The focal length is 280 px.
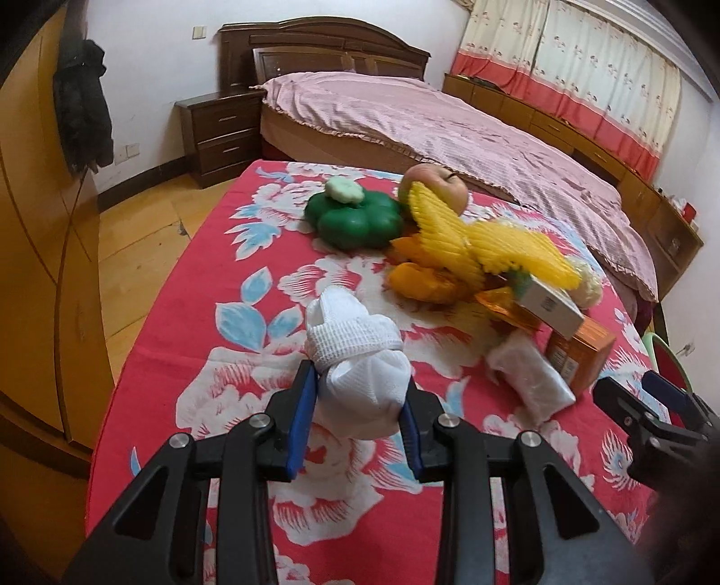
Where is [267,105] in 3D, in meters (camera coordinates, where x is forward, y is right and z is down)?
(1.129, -0.465, -1.002)

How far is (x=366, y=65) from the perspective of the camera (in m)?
1.616

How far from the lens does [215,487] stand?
0.353ft

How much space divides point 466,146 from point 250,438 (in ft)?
3.196

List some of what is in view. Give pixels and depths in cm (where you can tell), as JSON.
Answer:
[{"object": "clear plastic wrapper", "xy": [531, 382]}, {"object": "rolled white sock", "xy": [360, 382], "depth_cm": 9.4}, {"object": "counter", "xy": [216, 391], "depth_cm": 14.5}]

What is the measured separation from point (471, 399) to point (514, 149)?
130.8 centimetres

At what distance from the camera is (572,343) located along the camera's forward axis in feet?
0.489

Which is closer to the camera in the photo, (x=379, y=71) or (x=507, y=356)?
(x=507, y=356)

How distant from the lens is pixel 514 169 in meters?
0.687

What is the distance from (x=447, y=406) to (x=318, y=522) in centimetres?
10.4

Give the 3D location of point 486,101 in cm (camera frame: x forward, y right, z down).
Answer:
(223.2, 142.8, -216.3)

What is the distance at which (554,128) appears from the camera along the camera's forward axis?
1.876 metres

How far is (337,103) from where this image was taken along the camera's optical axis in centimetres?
100.1

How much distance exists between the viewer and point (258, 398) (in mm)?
148

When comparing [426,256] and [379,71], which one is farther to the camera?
[379,71]

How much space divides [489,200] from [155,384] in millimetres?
459

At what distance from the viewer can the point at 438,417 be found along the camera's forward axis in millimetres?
75

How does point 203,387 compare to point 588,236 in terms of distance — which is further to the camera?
point 588,236
